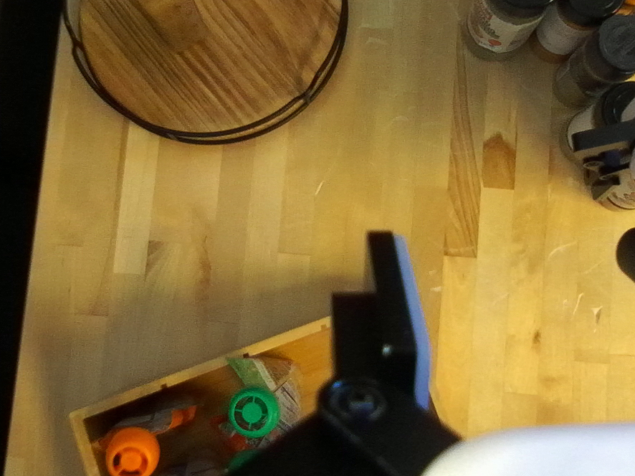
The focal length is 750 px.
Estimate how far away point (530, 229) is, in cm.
64.0
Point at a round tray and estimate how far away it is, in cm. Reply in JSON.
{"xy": [223, 90], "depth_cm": 64.0}
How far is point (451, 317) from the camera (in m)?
0.634
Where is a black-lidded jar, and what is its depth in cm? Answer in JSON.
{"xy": [615, 52], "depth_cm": 53.9}
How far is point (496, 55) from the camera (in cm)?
64.6
